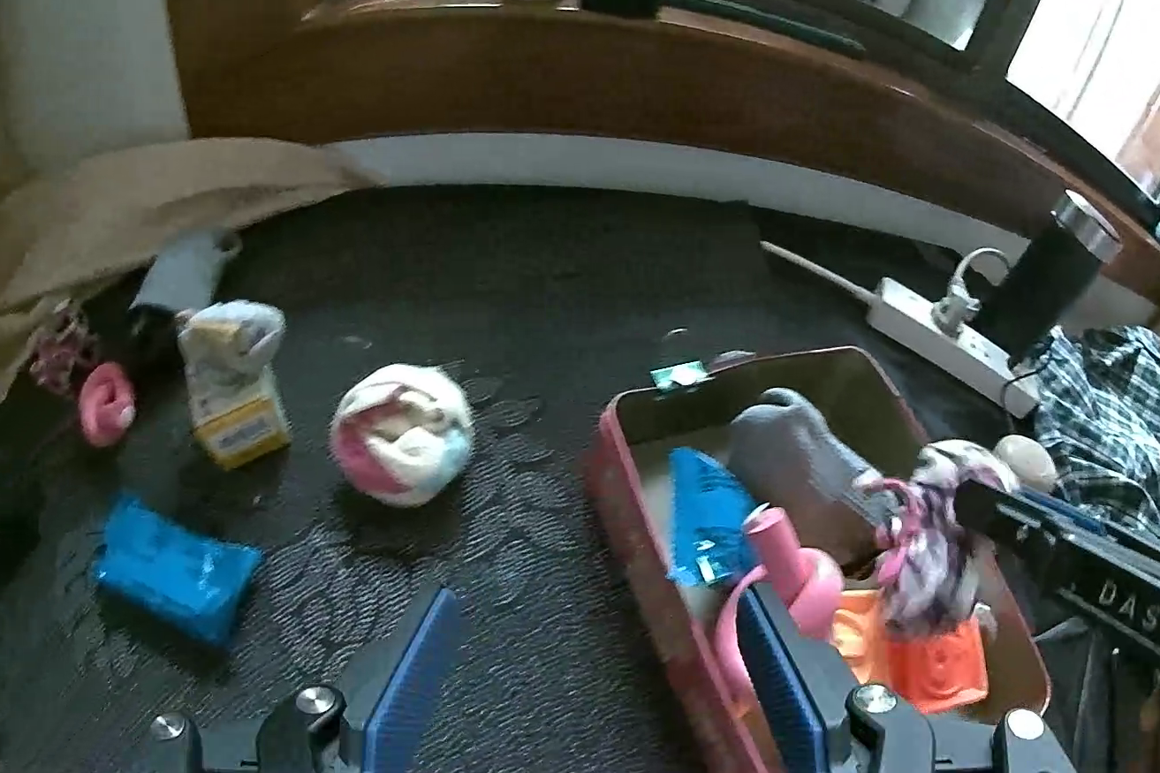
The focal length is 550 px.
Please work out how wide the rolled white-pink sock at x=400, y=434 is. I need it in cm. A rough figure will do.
It measures about 7 centimetres.
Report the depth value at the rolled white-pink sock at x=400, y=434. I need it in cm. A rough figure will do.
I'd say 24 centimetres.
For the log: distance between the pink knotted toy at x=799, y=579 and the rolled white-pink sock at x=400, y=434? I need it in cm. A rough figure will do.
Looks like 18 centimetres.
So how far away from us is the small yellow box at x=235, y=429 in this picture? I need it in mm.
Looks like 230 millimetres.
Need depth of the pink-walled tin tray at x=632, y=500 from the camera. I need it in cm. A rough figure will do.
The camera is 22 centimetres from the pink-walled tin tray at x=632, y=500.
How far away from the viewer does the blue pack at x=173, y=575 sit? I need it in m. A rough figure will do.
Estimated at 0.20 metres.
